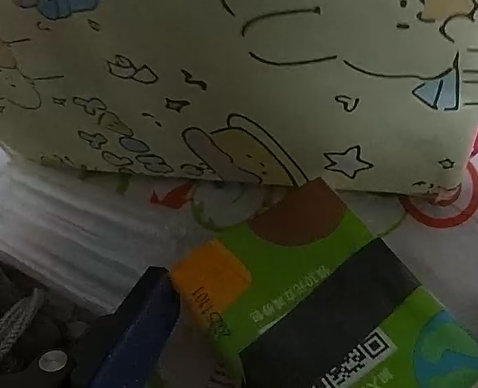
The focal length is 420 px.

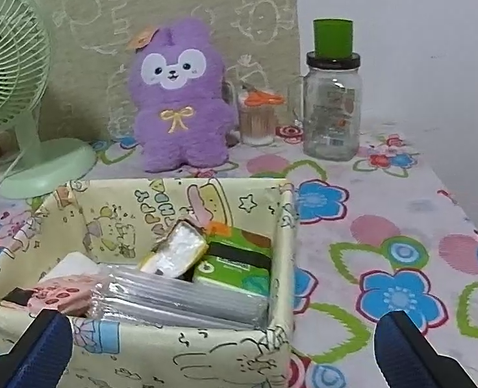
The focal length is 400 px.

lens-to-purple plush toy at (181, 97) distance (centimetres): 50.8
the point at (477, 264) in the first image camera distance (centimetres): 11.2
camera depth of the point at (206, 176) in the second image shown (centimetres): 51.7
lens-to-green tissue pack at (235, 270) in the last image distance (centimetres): 26.4
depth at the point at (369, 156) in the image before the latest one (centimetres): 10.9
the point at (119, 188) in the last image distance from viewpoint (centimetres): 31.1
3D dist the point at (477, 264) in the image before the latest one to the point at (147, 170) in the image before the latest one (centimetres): 11.4
